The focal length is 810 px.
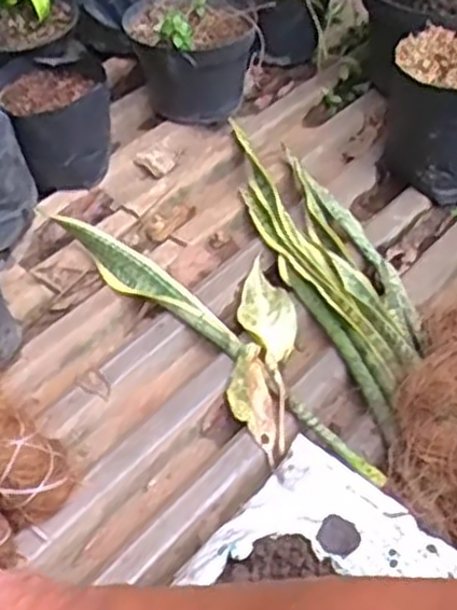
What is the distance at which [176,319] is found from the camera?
879 mm

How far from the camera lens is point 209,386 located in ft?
2.79

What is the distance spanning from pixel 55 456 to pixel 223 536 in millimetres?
181

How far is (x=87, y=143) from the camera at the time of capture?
3.330 ft

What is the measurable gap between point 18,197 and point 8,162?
4.1cm

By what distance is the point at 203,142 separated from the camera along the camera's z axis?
1.13 metres

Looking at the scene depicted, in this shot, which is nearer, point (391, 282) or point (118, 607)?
point (118, 607)

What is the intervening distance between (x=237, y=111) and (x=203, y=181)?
144 mm

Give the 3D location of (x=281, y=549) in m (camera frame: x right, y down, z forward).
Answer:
(0.042, 0.193, 0.637)

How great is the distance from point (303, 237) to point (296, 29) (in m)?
0.36

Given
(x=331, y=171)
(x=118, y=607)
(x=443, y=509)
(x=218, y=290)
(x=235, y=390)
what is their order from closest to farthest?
(x=118, y=607) < (x=443, y=509) < (x=235, y=390) < (x=218, y=290) < (x=331, y=171)

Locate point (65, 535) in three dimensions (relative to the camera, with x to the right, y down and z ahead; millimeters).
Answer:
(-147, 207, 736)

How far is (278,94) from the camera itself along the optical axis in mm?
1229

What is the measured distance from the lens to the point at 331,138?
3.650 feet

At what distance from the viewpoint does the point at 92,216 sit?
1029mm

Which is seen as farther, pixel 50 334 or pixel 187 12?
pixel 187 12

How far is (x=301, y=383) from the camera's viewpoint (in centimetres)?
86.2

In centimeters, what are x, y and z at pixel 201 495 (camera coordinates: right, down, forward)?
(-2.6, 18.1, 76.9)

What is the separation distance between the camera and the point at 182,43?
3.346 feet

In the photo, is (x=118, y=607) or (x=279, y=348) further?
(x=279, y=348)

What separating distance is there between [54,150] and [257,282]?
0.967ft

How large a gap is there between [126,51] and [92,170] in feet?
0.76

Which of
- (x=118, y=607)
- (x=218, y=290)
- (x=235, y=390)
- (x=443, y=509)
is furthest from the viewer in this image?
(x=218, y=290)
